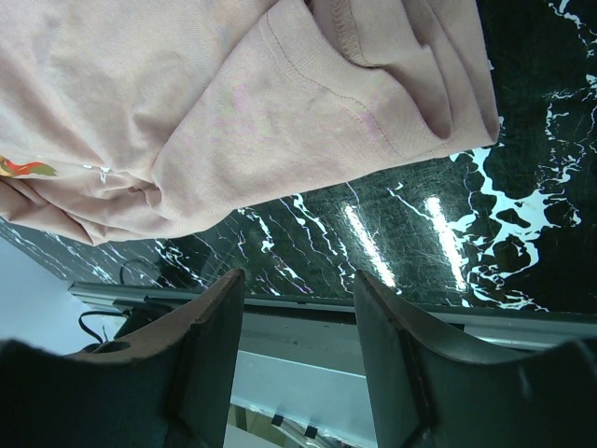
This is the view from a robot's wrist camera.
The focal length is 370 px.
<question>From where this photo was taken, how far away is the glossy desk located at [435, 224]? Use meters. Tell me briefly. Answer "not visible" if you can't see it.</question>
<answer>It's 0.222 metres away.</answer>
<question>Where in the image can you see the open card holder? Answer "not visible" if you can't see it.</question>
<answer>not visible</answer>
